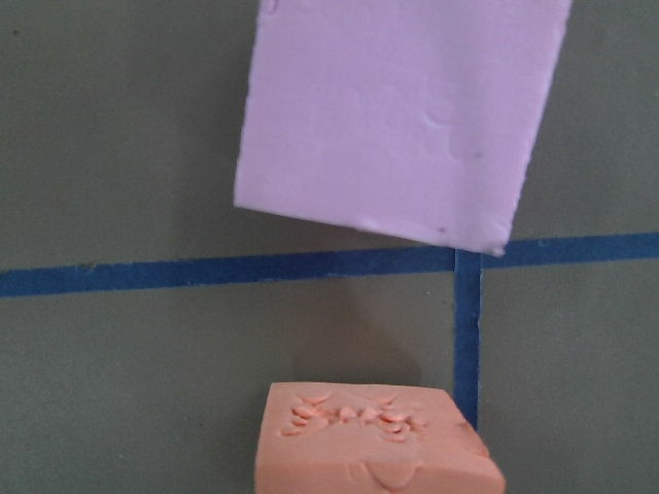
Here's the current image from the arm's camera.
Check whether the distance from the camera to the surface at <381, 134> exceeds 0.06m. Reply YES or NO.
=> YES
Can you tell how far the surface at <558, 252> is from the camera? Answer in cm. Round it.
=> The surface at <558, 252> sits about 17cm away.
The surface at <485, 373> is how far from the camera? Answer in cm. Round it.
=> 18cm, roughly.
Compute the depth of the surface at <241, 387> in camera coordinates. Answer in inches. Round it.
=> 7in from the camera.
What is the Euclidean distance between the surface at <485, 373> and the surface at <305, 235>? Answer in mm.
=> ~85mm
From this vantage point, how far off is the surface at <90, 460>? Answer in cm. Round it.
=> Roughly 18cm.
